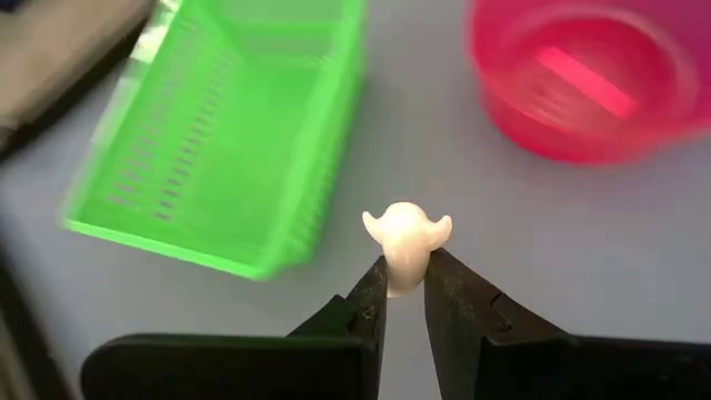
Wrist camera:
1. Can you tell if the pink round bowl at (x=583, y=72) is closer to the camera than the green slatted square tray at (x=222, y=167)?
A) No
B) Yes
B) Yes
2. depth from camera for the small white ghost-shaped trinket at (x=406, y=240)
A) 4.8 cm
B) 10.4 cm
B) 10.4 cm
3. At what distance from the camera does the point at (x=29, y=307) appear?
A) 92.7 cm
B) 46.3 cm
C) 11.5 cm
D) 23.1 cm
D) 23.1 cm
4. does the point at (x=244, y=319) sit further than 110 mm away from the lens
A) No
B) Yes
B) Yes
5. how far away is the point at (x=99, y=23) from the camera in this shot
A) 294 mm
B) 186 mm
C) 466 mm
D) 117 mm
A) 294 mm
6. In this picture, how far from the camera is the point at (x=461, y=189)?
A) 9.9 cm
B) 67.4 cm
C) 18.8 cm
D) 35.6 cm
C) 18.8 cm
